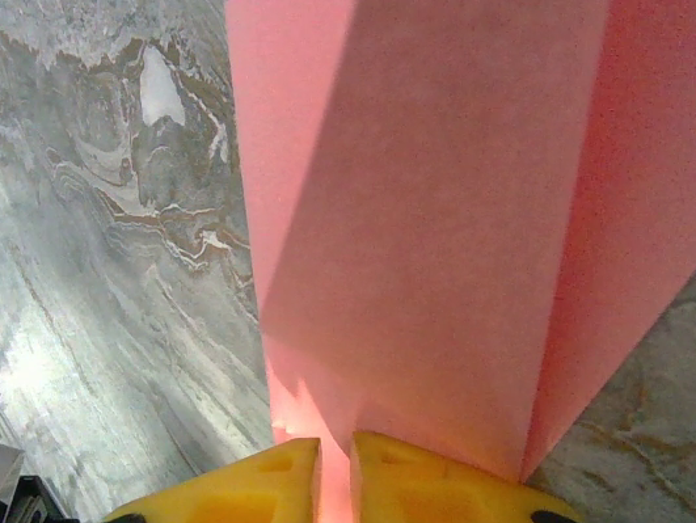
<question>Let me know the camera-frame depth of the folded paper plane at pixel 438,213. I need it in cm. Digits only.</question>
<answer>6.8</answer>
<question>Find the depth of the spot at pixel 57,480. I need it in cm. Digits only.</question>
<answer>37.6</answer>
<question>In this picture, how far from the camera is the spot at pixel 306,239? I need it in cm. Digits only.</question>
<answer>8.9</answer>
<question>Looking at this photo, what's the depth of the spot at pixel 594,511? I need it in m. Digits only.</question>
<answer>0.064</answer>
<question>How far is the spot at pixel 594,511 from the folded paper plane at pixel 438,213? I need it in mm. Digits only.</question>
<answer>43</answer>
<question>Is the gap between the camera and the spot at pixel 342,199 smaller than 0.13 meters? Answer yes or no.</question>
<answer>Yes.</answer>
